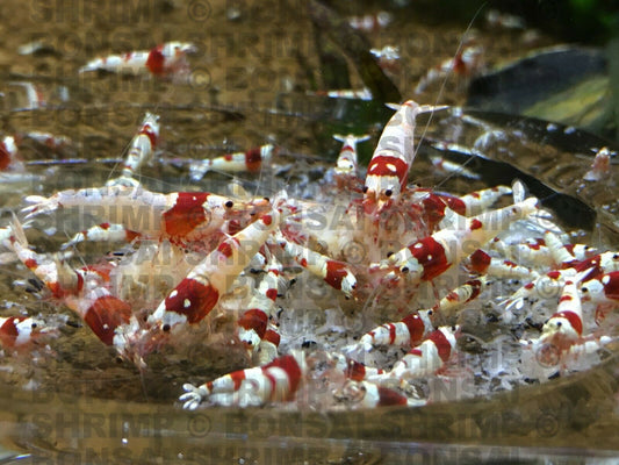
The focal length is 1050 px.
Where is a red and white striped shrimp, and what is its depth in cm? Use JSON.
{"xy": [152, 210], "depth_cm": 11.1}
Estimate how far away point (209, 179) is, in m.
0.14
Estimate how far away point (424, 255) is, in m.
0.11
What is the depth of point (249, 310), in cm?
10.2
